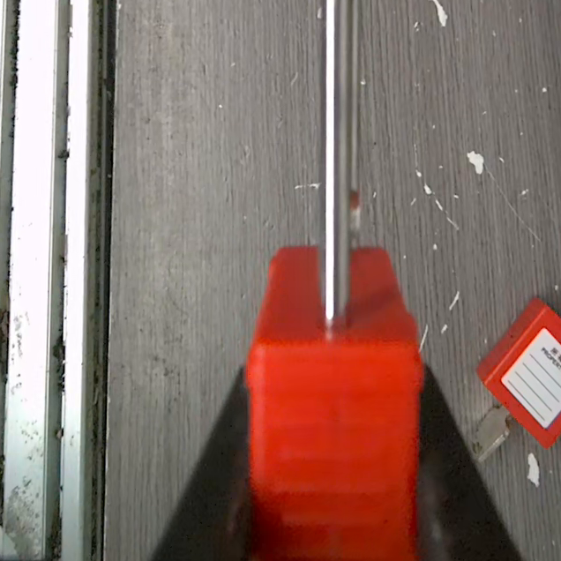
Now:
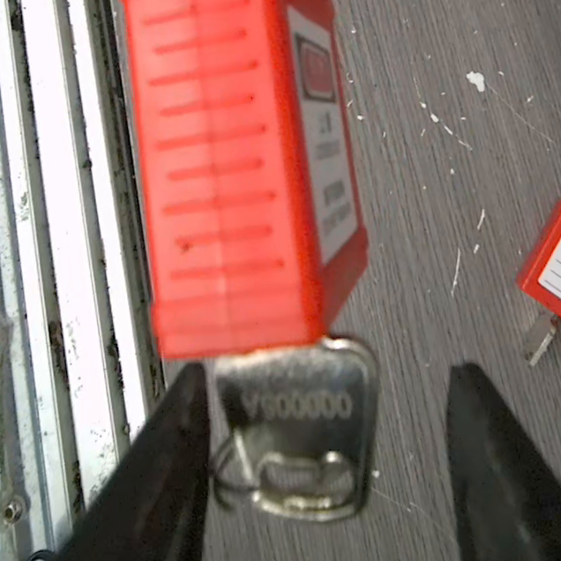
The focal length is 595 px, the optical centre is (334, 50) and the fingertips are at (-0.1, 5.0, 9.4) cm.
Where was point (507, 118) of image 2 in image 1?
[499, 206]
